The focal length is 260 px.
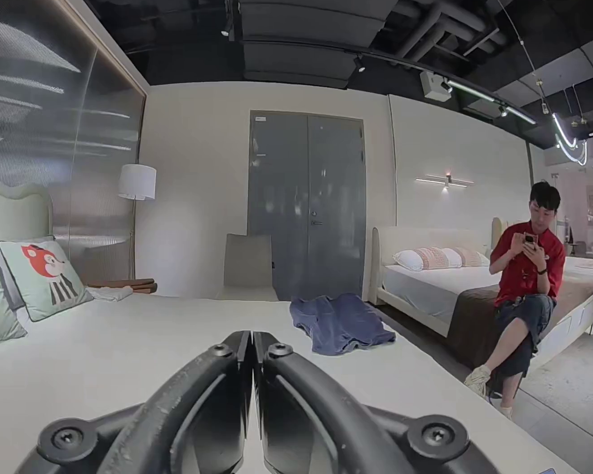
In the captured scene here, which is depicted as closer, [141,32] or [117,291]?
[117,291]

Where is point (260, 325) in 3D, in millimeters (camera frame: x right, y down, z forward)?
(-136, 357, 979)

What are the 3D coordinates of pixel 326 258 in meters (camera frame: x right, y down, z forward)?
(0.366, 0.254, 3.049)

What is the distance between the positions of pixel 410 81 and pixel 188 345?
419.2 cm

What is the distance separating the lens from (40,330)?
1.806 feet

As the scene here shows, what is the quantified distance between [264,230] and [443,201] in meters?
2.514

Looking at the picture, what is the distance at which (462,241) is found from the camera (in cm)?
309.1

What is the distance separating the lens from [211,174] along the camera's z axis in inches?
108.33

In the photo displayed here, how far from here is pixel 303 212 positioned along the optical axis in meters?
2.971

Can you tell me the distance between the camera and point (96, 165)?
5.784ft

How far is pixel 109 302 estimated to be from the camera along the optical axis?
39.42 inches

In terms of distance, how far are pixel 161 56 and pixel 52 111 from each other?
2219mm

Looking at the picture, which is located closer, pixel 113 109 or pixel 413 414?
pixel 413 414

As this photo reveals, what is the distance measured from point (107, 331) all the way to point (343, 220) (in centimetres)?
271.6

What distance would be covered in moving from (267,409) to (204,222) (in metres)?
2.858

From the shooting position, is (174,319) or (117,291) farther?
(117,291)

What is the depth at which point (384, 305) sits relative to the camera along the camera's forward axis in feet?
9.393

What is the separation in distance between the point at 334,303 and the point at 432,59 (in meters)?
4.075

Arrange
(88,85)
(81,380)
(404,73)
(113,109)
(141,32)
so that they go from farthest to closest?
(404,73), (141,32), (113,109), (88,85), (81,380)

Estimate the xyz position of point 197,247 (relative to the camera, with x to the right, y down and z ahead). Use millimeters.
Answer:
(-1111, 118, 2723)

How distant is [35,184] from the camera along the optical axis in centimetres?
98.2

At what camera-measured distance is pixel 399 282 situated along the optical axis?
2.509m

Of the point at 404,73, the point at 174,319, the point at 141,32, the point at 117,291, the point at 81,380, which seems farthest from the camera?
the point at 404,73
